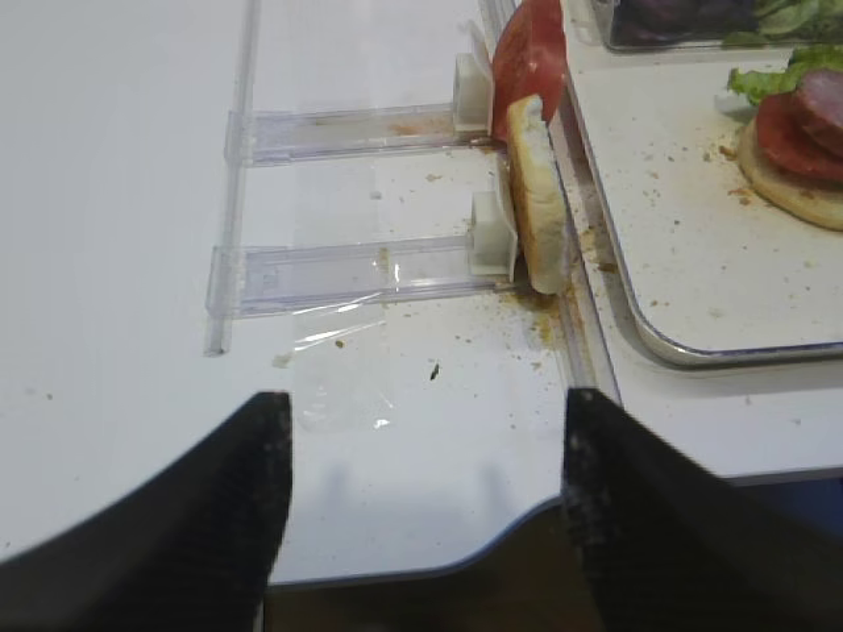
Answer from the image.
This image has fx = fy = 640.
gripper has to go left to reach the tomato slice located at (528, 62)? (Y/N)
N
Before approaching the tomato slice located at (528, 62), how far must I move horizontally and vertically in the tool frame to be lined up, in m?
It's 0.058 m to the right and 0.055 m up.
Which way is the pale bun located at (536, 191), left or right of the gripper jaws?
Confirmed: right.
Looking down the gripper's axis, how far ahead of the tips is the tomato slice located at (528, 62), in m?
The tomato slice located at (528, 62): 0.262 m.
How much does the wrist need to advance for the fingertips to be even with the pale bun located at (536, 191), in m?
0.187 m more.
